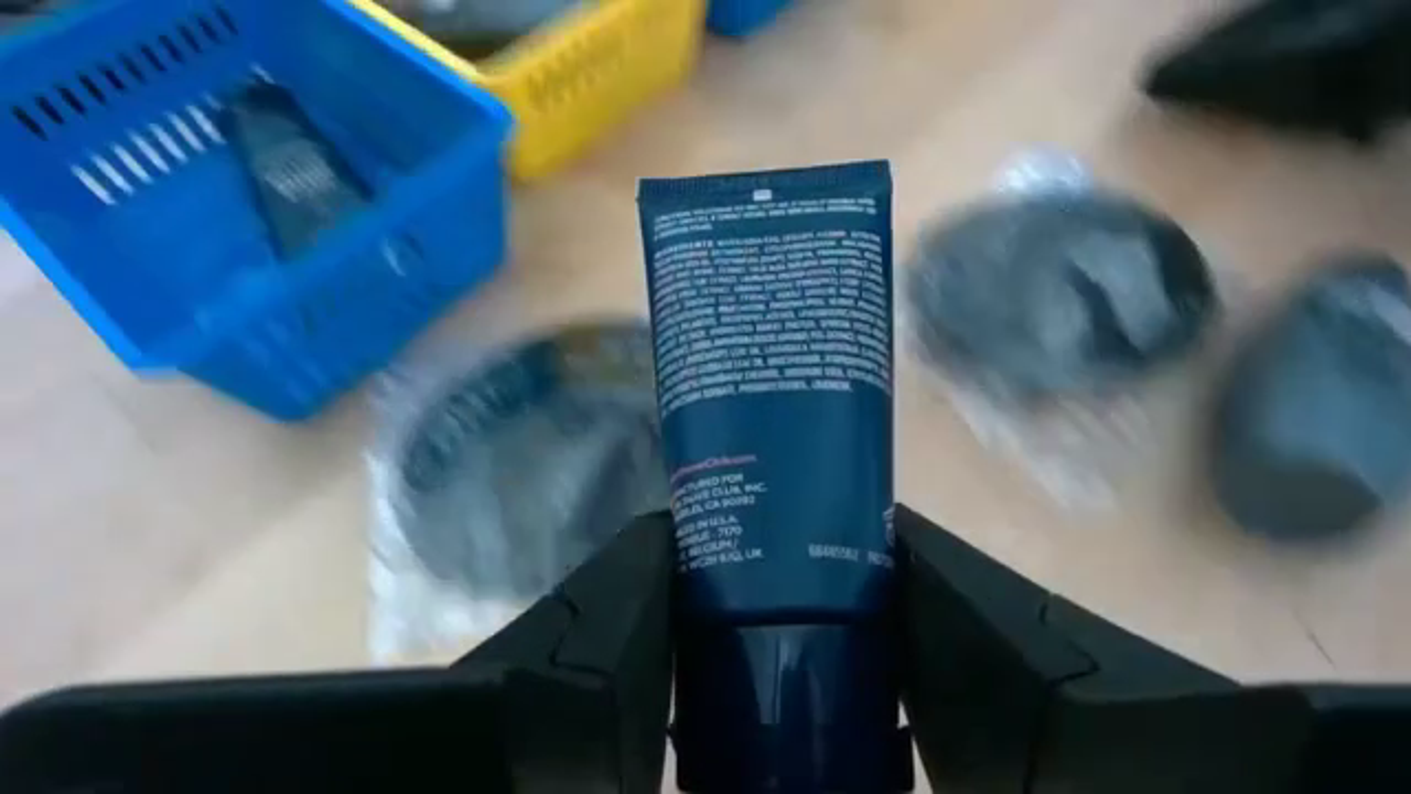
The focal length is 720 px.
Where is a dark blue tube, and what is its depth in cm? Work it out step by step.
Location: (766, 243)
Edges: (674, 483), (892, 476)
Span in pixels = sqrt((892 - 674)^2 + (483 - 476)^2) = 218 px
True span ≈ 2.7 cm
Distance from the camera = focal length * true span / span in pixels = 720 * 2.7 / 218 = 8.9 cm
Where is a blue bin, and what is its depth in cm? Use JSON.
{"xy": [128, 210], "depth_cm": 25.5}
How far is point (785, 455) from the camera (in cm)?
8.4
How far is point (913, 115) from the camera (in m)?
0.271
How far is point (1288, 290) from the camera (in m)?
0.226
